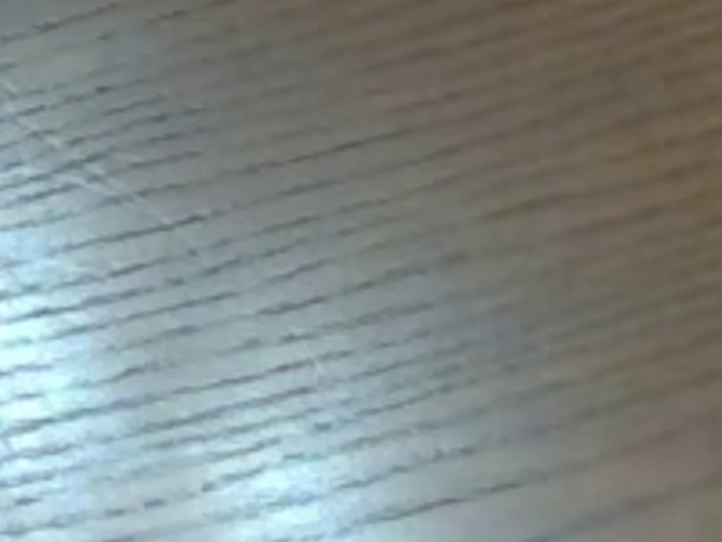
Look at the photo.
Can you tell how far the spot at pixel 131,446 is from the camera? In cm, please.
21.3
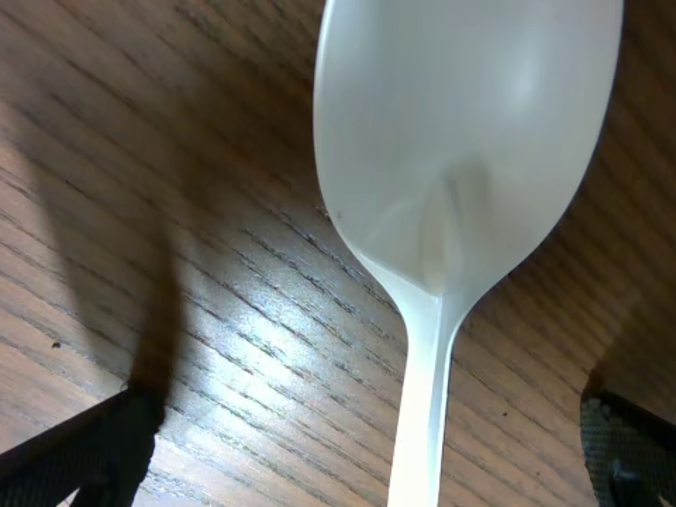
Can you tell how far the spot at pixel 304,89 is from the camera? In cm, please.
6.8
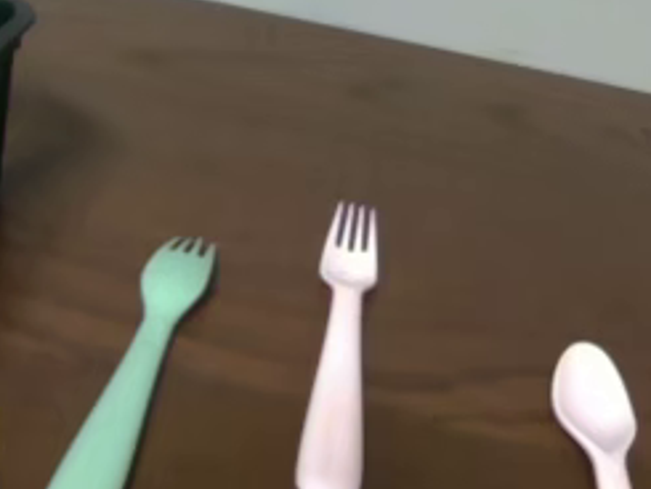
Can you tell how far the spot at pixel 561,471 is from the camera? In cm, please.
31.7
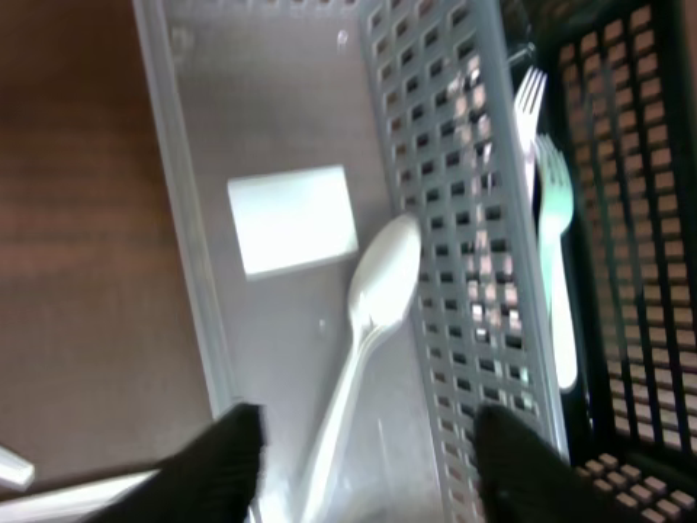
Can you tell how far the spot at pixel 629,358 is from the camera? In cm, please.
27.6
